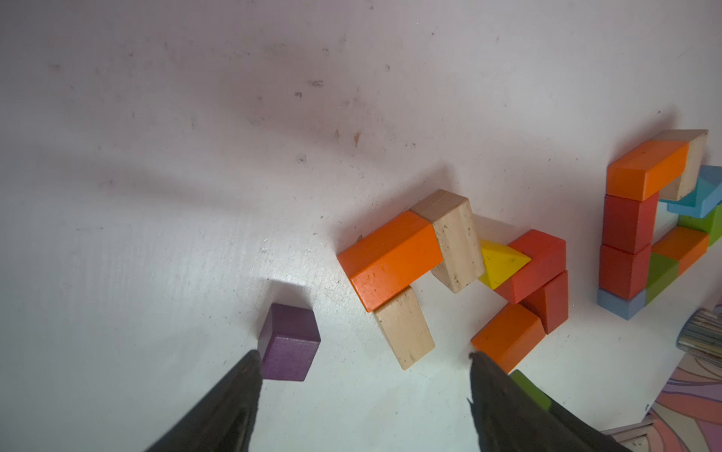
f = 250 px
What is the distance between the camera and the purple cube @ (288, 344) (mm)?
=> 144
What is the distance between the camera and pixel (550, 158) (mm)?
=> 214
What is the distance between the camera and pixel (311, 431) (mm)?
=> 210
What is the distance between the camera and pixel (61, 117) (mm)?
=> 106
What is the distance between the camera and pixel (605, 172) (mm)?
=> 246
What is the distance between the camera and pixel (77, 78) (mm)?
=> 104
